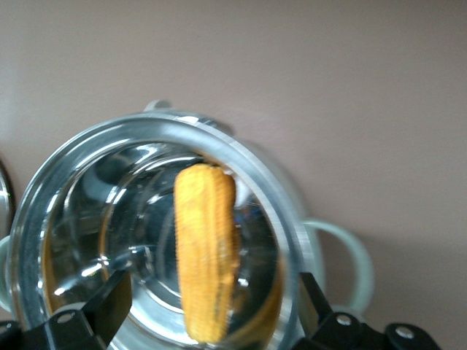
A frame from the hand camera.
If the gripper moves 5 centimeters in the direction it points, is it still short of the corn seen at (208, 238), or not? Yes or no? No
